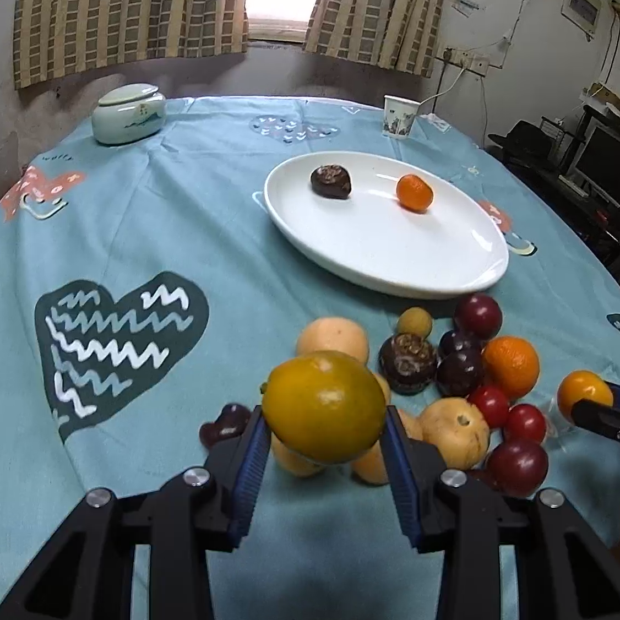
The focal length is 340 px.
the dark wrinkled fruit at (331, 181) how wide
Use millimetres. About 44 millimetres across.
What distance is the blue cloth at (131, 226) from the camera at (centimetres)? It's 28.4 centimetres away.
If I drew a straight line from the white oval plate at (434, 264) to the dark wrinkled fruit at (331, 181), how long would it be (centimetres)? Estimated: 14.0 centimetres.
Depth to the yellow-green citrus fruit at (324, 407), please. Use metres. Estimated at 0.098 metres.
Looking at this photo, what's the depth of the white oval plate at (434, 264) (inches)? 12.2 inches or so.
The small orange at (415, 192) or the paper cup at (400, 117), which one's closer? The closer one is the small orange.
